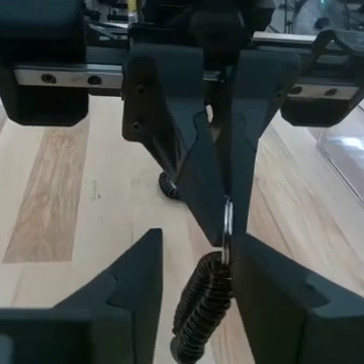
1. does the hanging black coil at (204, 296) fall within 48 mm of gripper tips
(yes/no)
Yes
